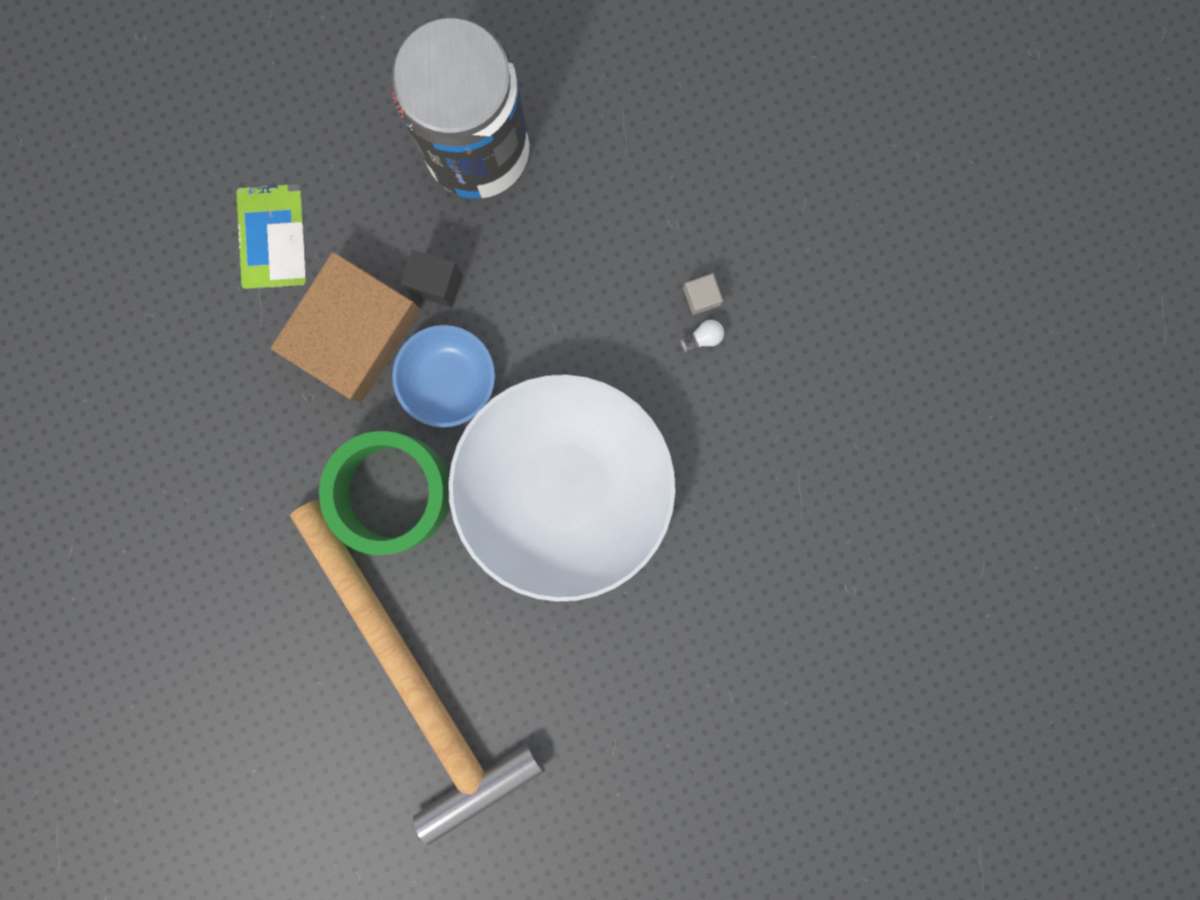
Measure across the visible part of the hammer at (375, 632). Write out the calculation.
Actual span: about 28.6 cm
Opposite edges: (297, 509), (486, 808)
Span in the image = sqrt((486 - 297)^2 + (808 - 509)^2) = 354 px
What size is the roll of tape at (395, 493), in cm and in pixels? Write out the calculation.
Actual span: about 10.2 cm
Opposite edges: (319, 493), (448, 493)
Span in the image = 448 - 319 = 129 px
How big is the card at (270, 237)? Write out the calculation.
Actual span: about 8.6 cm
Opposite edges: (268, 186), (273, 286)
Span in the image = sqrt((273 - 268)^2 + (286 - 186)^2) = 100 px
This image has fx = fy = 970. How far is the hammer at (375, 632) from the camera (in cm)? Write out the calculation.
Depth = focal length * actual span / span in the image = 970 * 28.6 / 354 = 78.4 cm
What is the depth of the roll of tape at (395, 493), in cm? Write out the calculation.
Depth = focal length * actual span / span in the image = 970 * 10.2 / 129 = 76.7 cm
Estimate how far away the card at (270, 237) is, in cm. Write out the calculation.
Depth = focal length * actual span / span in the image = 970 * 8.6 / 100 = 83.4 cm
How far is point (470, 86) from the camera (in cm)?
67.3
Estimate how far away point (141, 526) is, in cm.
81.0
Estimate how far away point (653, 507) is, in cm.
78.6
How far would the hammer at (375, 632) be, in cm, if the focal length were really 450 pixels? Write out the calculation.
Depth = focal length * actual span / span in the image = 450 * 28.6 / 354 = 36.4 cm
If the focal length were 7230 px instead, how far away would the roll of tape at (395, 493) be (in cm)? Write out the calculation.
Depth = focal length * actual span / span in the image = 7230 * 10.2 / 129 = 571.7 cm
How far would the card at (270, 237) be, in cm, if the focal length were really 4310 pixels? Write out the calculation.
Depth = focal length * actual span / span in the image = 4310 * 8.6 / 100 = 370.7 cm
